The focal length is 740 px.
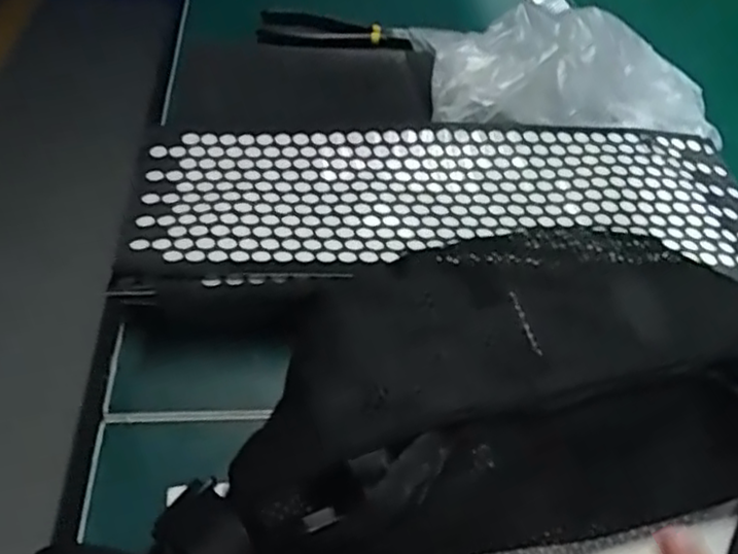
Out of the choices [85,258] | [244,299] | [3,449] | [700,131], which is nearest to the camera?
[244,299]

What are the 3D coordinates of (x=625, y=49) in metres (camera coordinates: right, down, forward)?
(0.181, -0.160, 0.520)

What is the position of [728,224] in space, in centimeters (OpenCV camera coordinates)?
(21.8, -3.2, 44.8)

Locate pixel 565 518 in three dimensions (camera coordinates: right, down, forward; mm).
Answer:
(81, 99, 303)

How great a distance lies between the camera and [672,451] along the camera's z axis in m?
0.326

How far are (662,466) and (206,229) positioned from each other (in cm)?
25.7

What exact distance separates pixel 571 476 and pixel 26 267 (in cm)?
133.0

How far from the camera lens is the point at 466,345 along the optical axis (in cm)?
32.5

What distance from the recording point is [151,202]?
16.64 inches

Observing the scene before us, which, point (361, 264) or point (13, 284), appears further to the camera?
point (13, 284)

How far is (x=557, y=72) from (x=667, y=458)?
27.4 centimetres

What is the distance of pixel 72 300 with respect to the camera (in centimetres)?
137.9

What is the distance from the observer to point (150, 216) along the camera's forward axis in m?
0.412

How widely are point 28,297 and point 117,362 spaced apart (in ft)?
3.748

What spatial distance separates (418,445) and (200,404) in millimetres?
122

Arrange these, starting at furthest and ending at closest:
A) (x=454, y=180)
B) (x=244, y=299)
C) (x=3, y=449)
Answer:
(x=3, y=449)
(x=454, y=180)
(x=244, y=299)

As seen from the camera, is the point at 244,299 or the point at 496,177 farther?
the point at 496,177

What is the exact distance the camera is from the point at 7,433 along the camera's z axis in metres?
1.286

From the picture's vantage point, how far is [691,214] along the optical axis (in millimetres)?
448

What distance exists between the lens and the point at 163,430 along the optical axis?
1.124 ft

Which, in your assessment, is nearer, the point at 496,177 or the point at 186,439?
the point at 186,439

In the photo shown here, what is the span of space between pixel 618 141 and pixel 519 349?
22.4 cm

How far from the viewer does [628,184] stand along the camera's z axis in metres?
0.458
